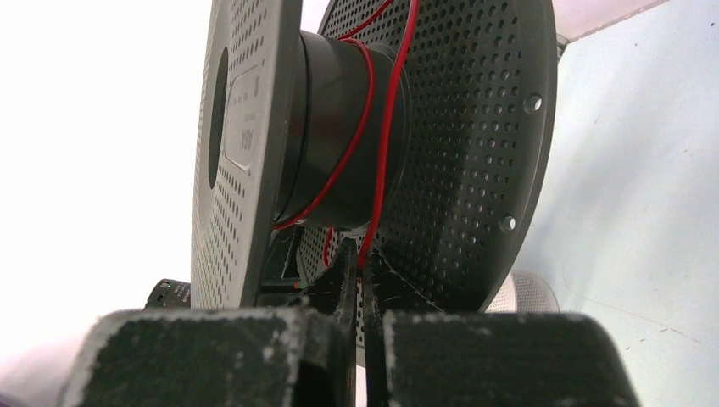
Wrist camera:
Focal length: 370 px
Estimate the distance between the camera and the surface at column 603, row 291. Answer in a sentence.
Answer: The camera sees the surface at column 603, row 291 at a depth of 37.6 cm.
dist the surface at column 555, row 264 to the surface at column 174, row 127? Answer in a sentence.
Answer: The distance separating the surface at column 555, row 264 and the surface at column 174, row 127 is roughly 62.3 cm.
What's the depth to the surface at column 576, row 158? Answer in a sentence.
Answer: From the viewpoint of this photo, the surface at column 576, row 158 is 50.2 cm away.
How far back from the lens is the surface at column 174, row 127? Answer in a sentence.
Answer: The picture puts the surface at column 174, row 127 at a depth of 62.0 cm.
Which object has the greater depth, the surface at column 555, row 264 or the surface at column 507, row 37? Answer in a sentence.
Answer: Between the surface at column 555, row 264 and the surface at column 507, row 37, the one lying at greater depth is the surface at column 555, row 264.
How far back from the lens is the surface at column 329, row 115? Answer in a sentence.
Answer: The surface at column 329, row 115 has a depth from the camera of 12.4 cm.
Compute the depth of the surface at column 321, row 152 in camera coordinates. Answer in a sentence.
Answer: The distance between the lens and the surface at column 321, row 152 is 12.5 cm.
